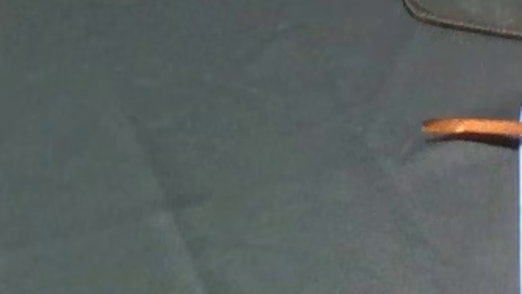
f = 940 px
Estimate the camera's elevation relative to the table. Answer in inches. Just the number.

13.6

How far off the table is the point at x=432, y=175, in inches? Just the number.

0.0

